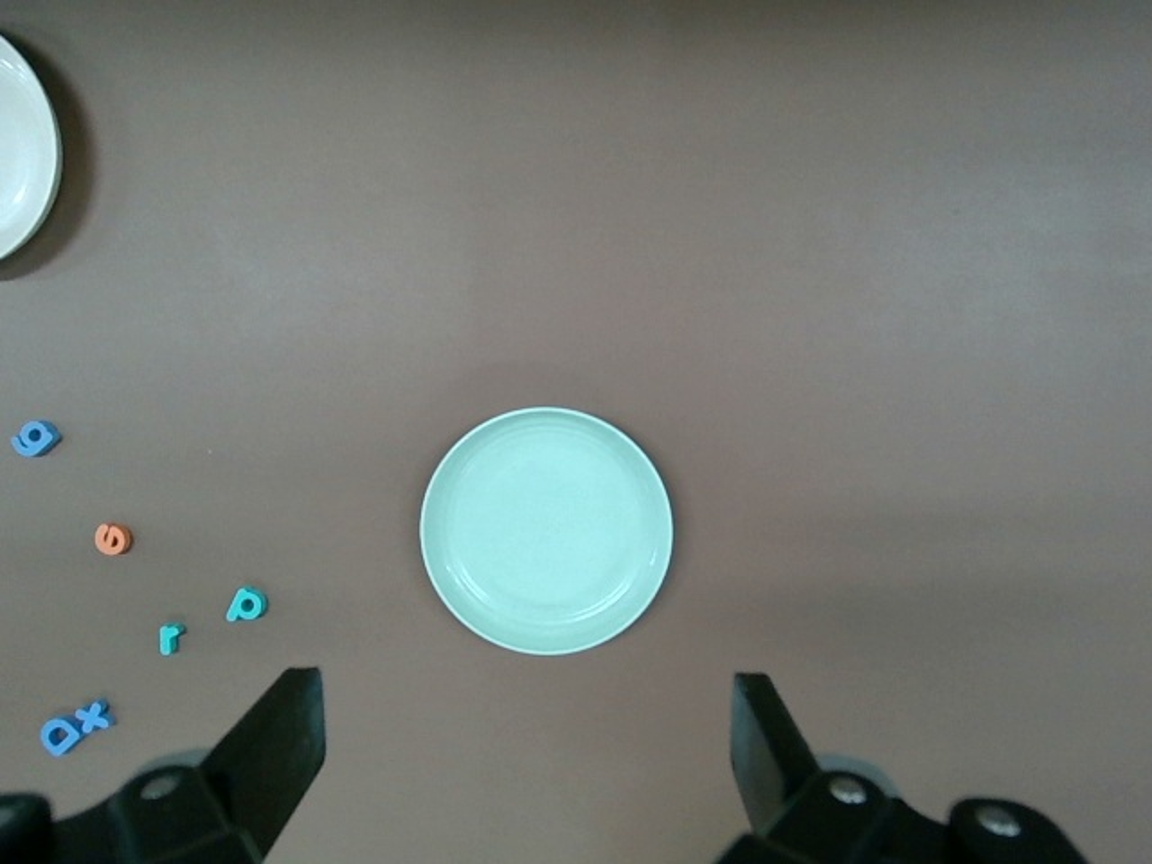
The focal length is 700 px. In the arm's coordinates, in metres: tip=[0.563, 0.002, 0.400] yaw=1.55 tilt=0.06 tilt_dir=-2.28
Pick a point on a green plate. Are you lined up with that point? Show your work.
Green plate: at (546, 521)
Going straight down, the gripper lands at: (585, 471)
Error right in the picture ≈ -0.032 m
Error up in the picture ≈ -0.041 m
Picture right, in the arm's axes = (cos(yaw), sin(yaw)) = (cos(1.55), sin(1.55)) = (0.021, 1.000)
Picture up, in the arm's axes = (-sin(yaw), cos(yaw)) = (-1.000, 0.021)
Move = error right × picture right + error up × picture up = -0.032 × (0.021, 1.000) + (-0.041) × (-1.000, 0.021) = (0.040, -0.033) m
Target = tip + move = (0.563, 0.002) + (0.040, -0.033) = (0.603, -0.031) m
Distance to move = √(0.040² + (-0.033)²) = 0.052 m
Lined up (within 0.02 m)? 0.052 ≥ 0.02, so no
